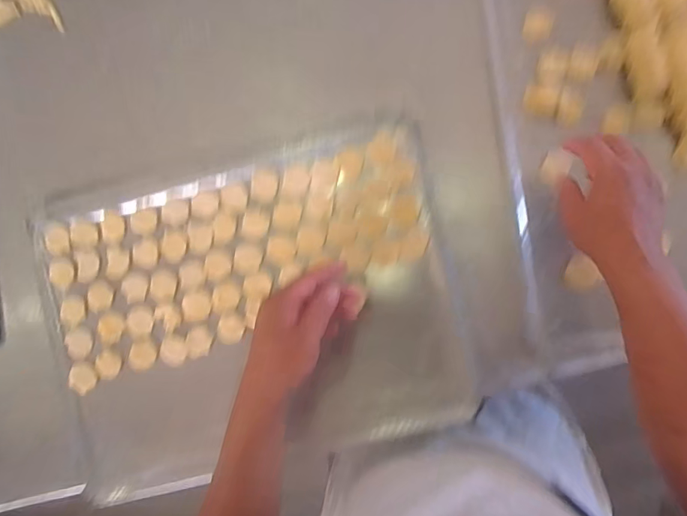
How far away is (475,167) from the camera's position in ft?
1.70

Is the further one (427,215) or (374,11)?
(374,11)

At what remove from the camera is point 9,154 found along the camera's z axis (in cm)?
63.9

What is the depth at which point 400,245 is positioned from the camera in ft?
1.64

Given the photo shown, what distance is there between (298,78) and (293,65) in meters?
0.02

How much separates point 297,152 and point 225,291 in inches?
6.98

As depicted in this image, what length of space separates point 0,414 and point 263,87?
0.56m

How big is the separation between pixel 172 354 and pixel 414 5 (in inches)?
19.99

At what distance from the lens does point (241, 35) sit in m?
0.57

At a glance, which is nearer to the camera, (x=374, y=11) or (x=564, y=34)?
(x=564, y=34)

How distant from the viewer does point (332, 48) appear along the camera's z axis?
566 mm

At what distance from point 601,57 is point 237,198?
0.44 meters

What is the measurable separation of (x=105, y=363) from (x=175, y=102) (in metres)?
0.32

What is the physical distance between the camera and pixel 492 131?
523 millimetres

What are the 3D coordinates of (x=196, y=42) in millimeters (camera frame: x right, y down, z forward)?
(-179, -264, 578)

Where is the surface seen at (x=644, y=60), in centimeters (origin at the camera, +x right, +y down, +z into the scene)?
(32.9, -21.6, 49.7)

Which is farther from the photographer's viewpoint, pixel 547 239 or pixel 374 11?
pixel 374 11

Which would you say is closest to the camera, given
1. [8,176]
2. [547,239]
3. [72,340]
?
[547,239]

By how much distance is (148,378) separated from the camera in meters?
0.54

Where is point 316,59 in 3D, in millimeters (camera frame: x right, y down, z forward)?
(-32, -238, 560)

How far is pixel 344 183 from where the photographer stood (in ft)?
1.68

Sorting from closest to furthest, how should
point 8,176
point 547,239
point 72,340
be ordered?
point 547,239, point 72,340, point 8,176

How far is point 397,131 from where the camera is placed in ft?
1.66
